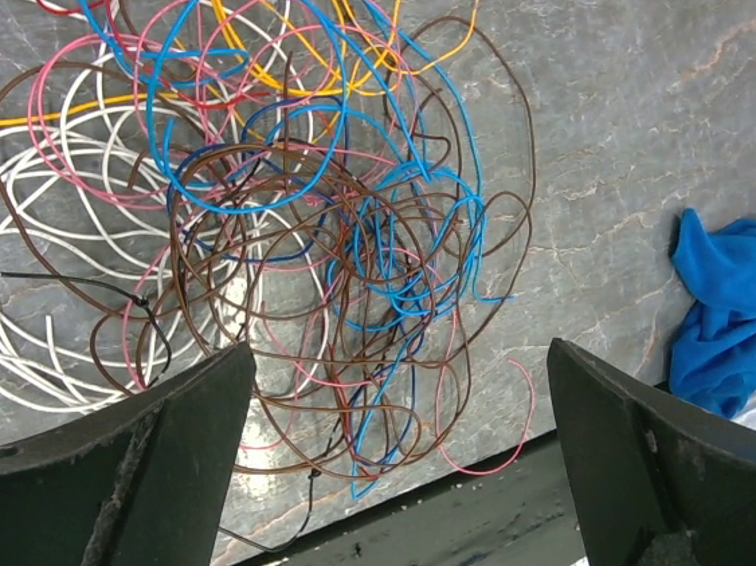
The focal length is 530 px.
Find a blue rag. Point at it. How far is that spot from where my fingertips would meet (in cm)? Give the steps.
Where the fingertips would meet: pixel (398, 356), depth ~ 14.9 cm
Blue rag: pixel (748, 329), depth ~ 49.3 cm
Forward = object depth - fingertip depth = 49.3 - 14.9 = 34.4 cm
Right of the fingertips ~ 32.7 cm
Down from the fingertips ~ 1.8 cm
Total distance = sqrt(forward**2 + right**2 + down**2) = sqrt(34.4**2 + 32.7**2 + 1.8**2) = 47.5 cm
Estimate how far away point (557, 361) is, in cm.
13.9
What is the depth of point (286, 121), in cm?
24.2
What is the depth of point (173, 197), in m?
0.219
